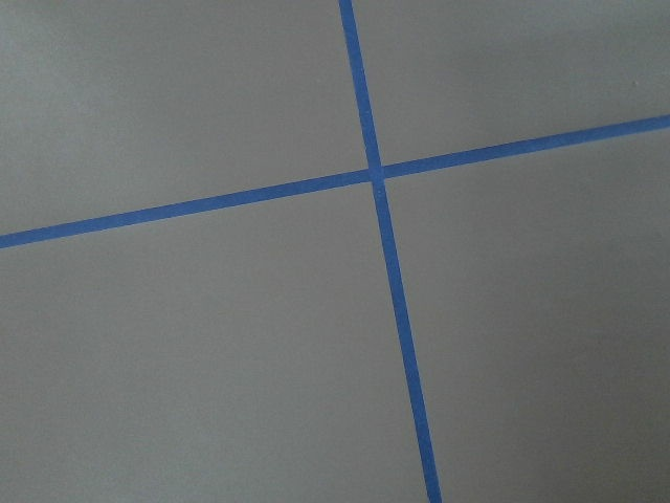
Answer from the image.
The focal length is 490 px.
Guess how far the spot at <499, 414> is from the lens. Reply in plain English. Measured from the camera, the spot at <499, 414> is 36.9 cm away.
how far is it the spot at <468, 110> to the spot at <134, 308>
Reply in plain English. The 3D distance between the spot at <468, 110> and the spot at <134, 308> comes to 29.9 cm.
Range to the spot at <336, 362>? Reply in plain English. From where the picture was taken, the spot at <336, 362> is about 37.3 cm away.
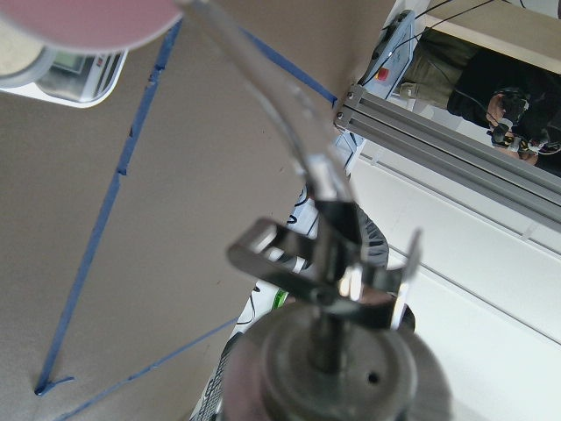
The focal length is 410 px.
Guess how far the spot at <320, 80> is from the lens. Reply in plain English. Measured from the camera, the spot at <320, 80> is 51.5 cm away.
how far is it the spot at <320, 80> to the spot at <365, 106>
Reply in plain English. The 3D distance between the spot at <320, 80> and the spot at <365, 106> comes to 10.6 cm.
Range to the spot at <13, 86>? Reply in plain English. From where the picture was taken, the spot at <13, 86> is about 16.7 cm away.
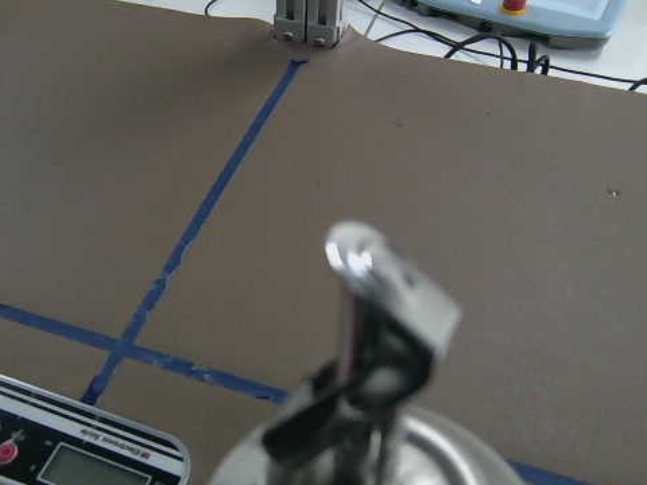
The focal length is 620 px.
Guess how far the spot at <7, 169> is from the lens. Reply in plain English. Measured from the camera, the spot at <7, 169> is 49.2 cm away.
how far is it the spot at <236, 288> to the spot at <507, 216>
Reply in plain English. The 3D distance between the spot at <236, 288> and the spot at <507, 216> comes to 21.1 cm.
Range to the spot at <426, 169>? Reply in plain English. From where the picture was taken, the spot at <426, 169> is about 51.0 cm away.
